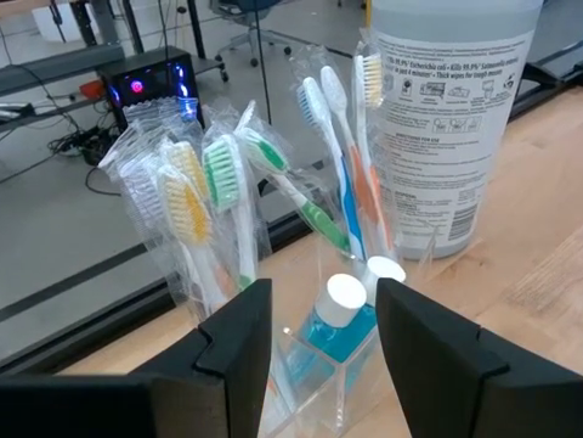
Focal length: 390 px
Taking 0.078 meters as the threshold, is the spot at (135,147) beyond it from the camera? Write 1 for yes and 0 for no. 1
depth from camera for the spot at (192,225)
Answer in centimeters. 15.3 centimeters
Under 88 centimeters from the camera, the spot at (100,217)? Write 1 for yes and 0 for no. 0
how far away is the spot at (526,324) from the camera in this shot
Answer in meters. 0.289 meters
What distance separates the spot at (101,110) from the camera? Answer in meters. 2.469 meters
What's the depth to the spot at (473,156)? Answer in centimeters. 27.9 centimeters
